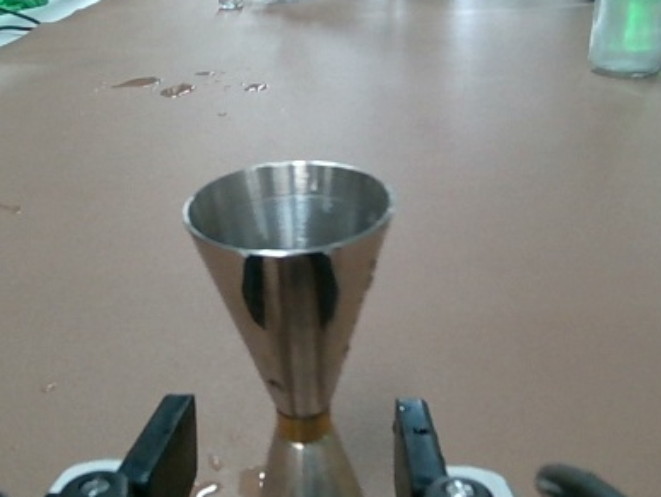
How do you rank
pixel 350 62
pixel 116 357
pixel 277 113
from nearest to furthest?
pixel 116 357 < pixel 277 113 < pixel 350 62

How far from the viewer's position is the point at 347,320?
0.489 ft

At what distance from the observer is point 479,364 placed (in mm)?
281

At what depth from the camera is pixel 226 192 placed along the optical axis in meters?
0.160

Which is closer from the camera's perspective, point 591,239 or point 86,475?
point 86,475

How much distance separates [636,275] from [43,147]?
45.7cm

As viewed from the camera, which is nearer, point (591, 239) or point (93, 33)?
point (591, 239)

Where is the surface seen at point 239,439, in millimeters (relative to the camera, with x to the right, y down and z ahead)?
(-33, 70, 248)

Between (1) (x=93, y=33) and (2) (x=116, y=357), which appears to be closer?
(2) (x=116, y=357)

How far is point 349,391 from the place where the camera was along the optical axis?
270 millimetres

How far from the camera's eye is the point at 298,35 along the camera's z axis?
0.943m

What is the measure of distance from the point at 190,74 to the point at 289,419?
25.50 inches

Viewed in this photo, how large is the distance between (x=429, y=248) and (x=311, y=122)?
248 mm

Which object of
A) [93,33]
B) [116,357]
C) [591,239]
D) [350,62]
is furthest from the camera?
[93,33]

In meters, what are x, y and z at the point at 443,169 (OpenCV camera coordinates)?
(0.081, -0.057, 0.472)

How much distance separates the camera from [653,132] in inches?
20.60

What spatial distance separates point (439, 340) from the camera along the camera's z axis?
0.976ft

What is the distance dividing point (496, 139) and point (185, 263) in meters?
0.280

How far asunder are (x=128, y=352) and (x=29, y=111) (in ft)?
1.439

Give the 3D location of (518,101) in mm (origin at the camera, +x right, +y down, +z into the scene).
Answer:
(176, -138, 609)

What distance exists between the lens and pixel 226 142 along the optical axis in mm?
539

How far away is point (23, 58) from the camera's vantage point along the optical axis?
86.6cm

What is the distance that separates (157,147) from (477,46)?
472mm
